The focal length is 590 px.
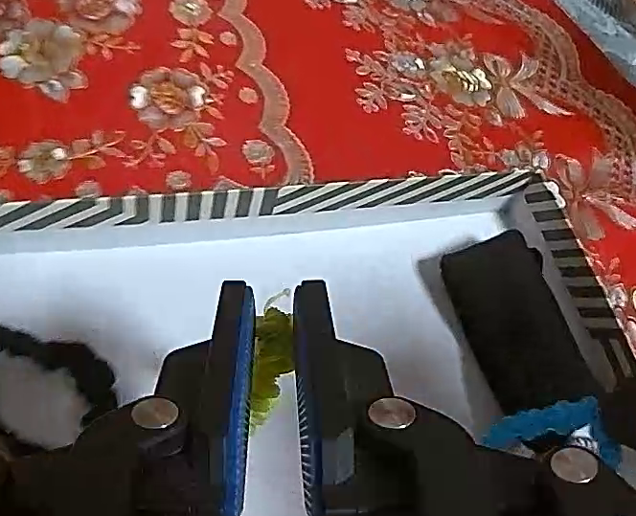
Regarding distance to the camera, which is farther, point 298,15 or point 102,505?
point 298,15

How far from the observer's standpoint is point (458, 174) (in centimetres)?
28.4

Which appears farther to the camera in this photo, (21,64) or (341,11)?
(341,11)

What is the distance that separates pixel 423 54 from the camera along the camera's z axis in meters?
0.395

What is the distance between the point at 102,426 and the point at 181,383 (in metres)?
0.018

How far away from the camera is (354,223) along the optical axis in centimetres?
29.2

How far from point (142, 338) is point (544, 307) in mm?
178

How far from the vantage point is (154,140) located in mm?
299

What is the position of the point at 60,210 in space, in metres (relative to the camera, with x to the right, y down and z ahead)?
(-0.105, -0.017, 0.225)

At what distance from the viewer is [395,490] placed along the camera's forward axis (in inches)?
3.07

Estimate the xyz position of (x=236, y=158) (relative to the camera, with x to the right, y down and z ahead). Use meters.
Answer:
(-0.043, -0.052, 0.306)

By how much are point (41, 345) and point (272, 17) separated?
10.49 inches

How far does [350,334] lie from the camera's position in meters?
0.267

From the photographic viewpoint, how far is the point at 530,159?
1.183 ft

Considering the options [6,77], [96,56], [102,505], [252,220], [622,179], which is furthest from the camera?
[622,179]

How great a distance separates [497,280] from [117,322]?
0.171 meters

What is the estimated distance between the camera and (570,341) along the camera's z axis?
250 millimetres
